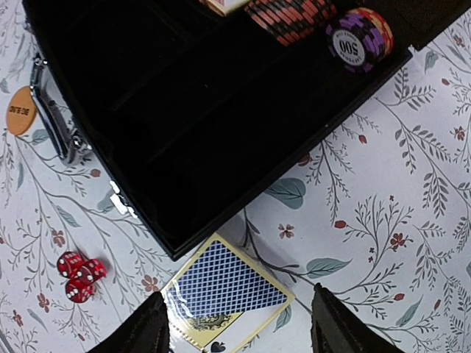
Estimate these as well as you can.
Q1. Answer false or true: in the wrist camera view, the gripper is to the left of the orange disc at <22, 110>.
A1. False.

Q2. The orange disc at <22, 110> sits toward which compass direction, east or west, if this photo was taken with the camera level and looking south?
A2. East.

